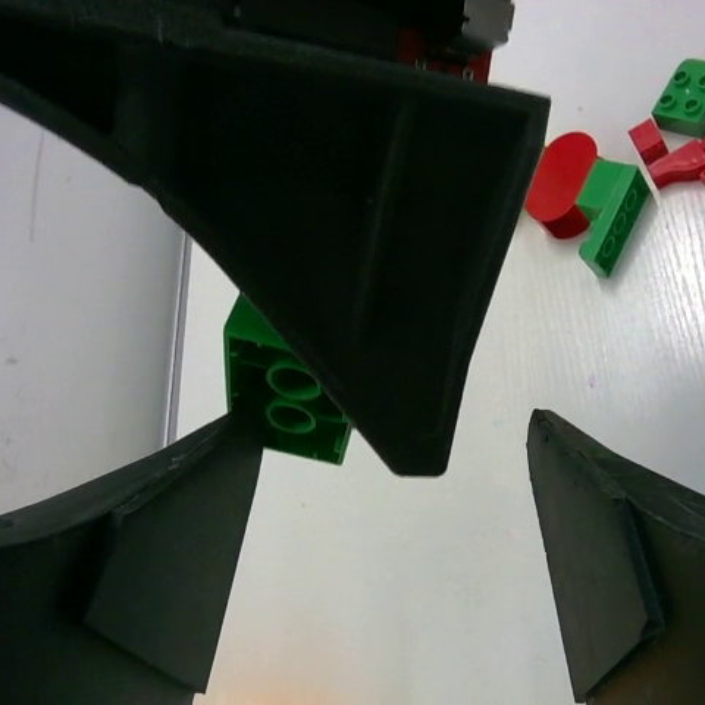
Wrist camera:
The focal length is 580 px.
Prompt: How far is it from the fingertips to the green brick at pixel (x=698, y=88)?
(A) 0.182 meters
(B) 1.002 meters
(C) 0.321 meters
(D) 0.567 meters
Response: C

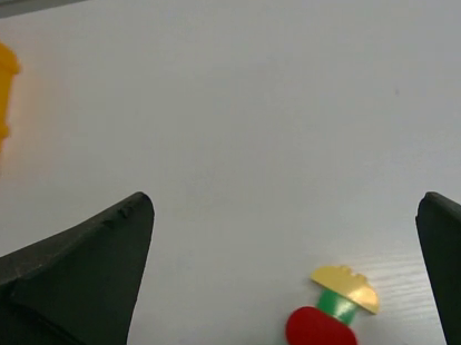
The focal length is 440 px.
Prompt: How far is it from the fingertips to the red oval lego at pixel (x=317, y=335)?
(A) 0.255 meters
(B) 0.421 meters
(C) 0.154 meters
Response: A

